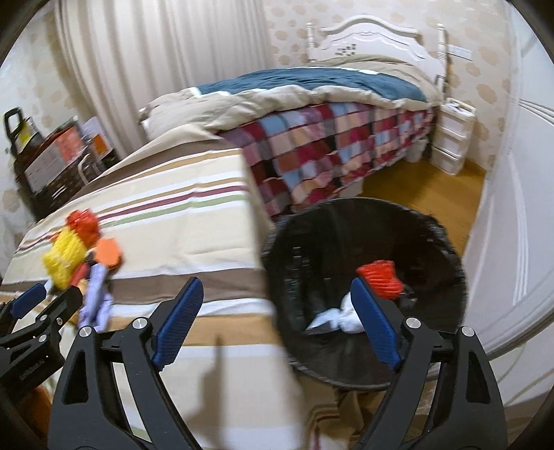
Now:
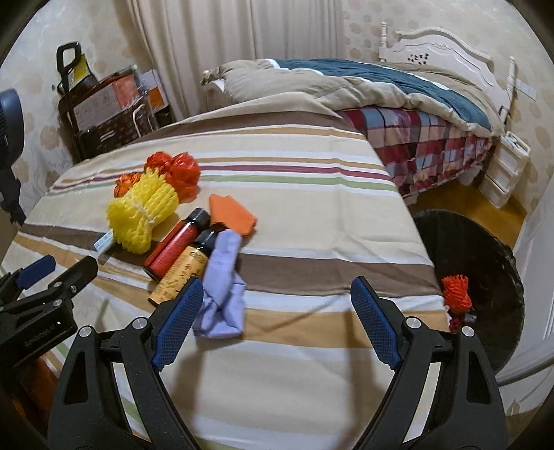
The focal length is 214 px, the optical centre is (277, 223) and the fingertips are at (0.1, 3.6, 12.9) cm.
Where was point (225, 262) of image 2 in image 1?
[94, 285]
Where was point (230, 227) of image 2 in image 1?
[101, 261]
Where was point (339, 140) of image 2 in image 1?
[207, 163]
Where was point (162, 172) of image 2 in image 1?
[73, 228]
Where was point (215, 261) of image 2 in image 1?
[90, 285]
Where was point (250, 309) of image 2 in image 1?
[112, 317]
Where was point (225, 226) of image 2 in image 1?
[98, 261]
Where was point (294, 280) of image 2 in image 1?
[137, 294]
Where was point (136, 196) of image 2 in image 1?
[56, 249]
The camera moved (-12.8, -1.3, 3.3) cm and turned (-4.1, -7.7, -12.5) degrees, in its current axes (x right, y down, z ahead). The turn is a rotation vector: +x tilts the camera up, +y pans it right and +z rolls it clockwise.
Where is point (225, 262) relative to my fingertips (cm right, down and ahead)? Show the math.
Match in image 1: (94, 285)
Lens distortion: too large to triangulate
Depth: about 13.3 cm
Right of the camera = (x - centre x) * depth / focal length = (225 - 277) * 13.3 / 214 = -3.2 cm
Down from the camera = (y - centre y) * depth / focal length = (262 - 223) * 13.3 / 214 = 2.4 cm
Offset = (right, down, depth) - fingertips = (-3.2, 2.4, 13.3) - (0.1, 3.6, 12.9) = (-3.3, -1.2, 0.4) cm
Between the fingers? maybe
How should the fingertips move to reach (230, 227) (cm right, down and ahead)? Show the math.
Match in image 1: (101, 261)
Lens distortion: too large to triangulate
Depth: about 15.5 cm
Right of the camera = (x - centre x) * depth / focal length = (230 - 277) * 15.5 / 214 = -3.4 cm
Down from the camera = (y - centre y) * depth / focal length = (227 - 223) * 15.5 / 214 = 0.3 cm
Offset = (right, down, depth) - fingertips = (-3.4, 0.3, 15.5) - (0.1, 3.6, 12.9) = (-3.5, -3.3, 2.6) cm
Between the fingers? no
